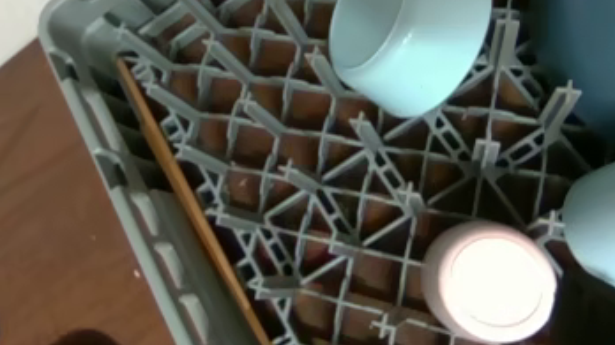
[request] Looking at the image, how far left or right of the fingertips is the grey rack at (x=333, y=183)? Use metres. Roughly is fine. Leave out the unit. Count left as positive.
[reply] -0.05
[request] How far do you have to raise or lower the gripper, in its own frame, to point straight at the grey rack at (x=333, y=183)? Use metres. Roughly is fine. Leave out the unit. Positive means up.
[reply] -0.15
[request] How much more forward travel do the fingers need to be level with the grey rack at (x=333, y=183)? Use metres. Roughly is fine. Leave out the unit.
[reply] 0.29
